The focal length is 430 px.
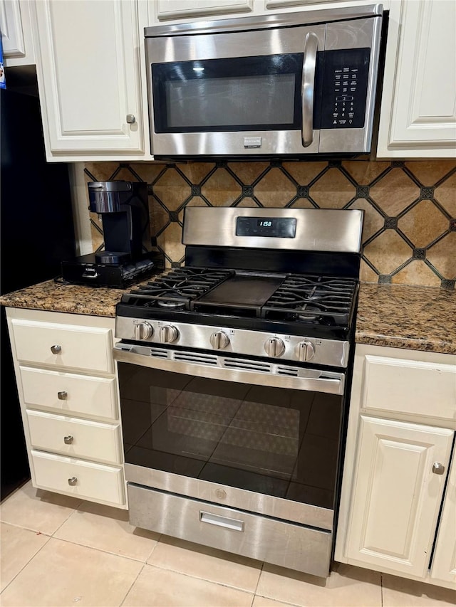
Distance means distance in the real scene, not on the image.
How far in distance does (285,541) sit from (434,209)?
1293 mm

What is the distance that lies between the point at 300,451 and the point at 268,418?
138mm

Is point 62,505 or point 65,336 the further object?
point 62,505

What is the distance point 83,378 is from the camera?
61.1 inches

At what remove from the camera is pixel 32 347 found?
158 cm

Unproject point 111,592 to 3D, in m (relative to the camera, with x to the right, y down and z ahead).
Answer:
(-0.39, 0.97, 1.42)

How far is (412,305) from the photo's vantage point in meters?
1.43

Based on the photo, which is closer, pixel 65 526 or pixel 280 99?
pixel 280 99

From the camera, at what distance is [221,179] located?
1816 millimetres

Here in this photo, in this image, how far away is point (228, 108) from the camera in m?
1.42

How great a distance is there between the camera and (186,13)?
1.40 meters

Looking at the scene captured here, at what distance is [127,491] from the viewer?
5.22ft

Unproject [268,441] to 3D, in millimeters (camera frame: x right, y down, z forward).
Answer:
(125, 428, 1317)

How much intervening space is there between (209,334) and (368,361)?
46 centimetres

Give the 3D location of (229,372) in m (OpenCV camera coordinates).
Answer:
(0.01, 0.21, 1.27)

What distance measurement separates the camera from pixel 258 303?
1.33 metres

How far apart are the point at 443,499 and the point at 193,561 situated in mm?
891

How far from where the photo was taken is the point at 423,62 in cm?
126

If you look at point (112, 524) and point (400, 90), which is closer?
point (400, 90)

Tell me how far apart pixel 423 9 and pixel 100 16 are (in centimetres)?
104

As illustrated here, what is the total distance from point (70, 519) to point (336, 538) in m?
1.06
